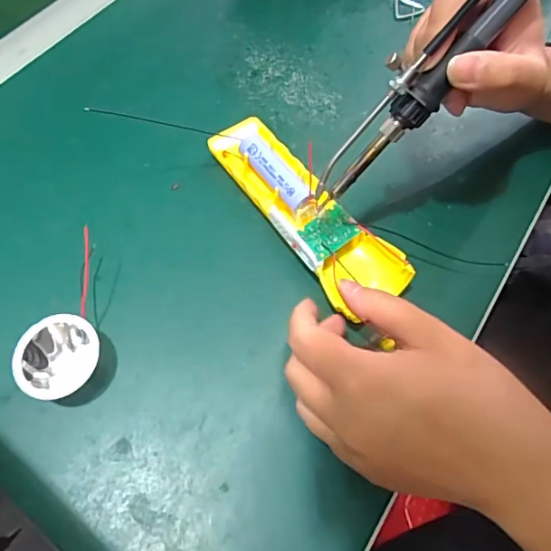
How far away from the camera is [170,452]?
28.3 centimetres

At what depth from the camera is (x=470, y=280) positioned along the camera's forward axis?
1.083 ft

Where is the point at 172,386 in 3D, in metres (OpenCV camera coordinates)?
(-0.061, 0.063, 0.299)

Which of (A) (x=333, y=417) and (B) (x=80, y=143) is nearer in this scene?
(A) (x=333, y=417)

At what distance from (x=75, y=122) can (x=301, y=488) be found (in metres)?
0.29

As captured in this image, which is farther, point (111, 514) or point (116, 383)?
point (116, 383)

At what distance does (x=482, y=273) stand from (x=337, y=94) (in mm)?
176

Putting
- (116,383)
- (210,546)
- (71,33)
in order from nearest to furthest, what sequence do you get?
(210,546) → (116,383) → (71,33)

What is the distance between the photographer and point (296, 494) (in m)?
0.28

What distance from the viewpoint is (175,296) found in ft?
1.06

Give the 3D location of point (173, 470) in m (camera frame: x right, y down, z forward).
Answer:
(-0.055, 0.103, 0.280)

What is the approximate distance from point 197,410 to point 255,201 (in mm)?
140

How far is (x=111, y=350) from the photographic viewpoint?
0.30 m

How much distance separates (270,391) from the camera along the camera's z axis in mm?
300

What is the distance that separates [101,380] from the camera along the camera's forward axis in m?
0.30

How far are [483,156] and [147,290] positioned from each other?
0.27m

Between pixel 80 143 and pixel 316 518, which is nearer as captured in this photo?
pixel 316 518

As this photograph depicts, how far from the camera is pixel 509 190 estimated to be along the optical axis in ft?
1.18

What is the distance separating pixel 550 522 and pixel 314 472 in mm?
109

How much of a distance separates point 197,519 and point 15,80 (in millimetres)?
343

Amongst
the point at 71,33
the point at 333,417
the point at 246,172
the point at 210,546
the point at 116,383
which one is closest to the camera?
the point at 333,417

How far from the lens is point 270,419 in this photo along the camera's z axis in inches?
11.57

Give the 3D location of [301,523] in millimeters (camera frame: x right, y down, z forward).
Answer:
(13, 125, 276)
